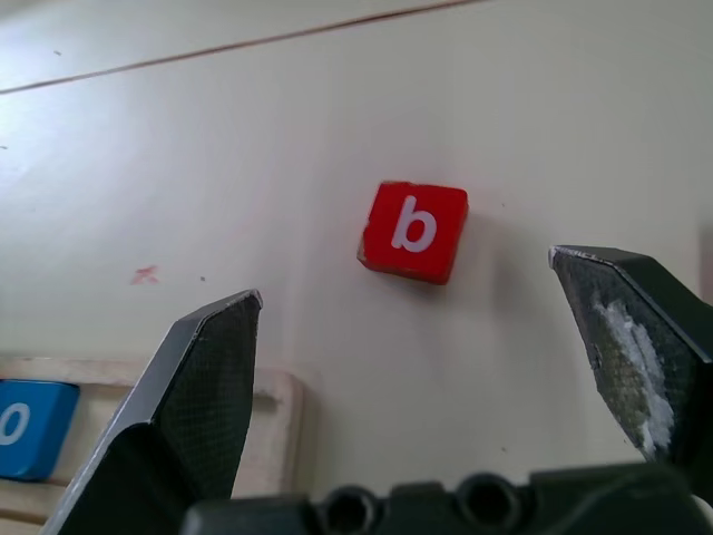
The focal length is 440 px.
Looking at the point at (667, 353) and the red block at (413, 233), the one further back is the red block at (413, 233).
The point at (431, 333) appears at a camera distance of 135 mm.
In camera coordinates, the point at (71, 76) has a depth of 245 mm.
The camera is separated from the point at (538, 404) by 120 mm.
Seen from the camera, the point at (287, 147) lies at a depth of 180 mm.
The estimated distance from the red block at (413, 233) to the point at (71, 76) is 231 mm.
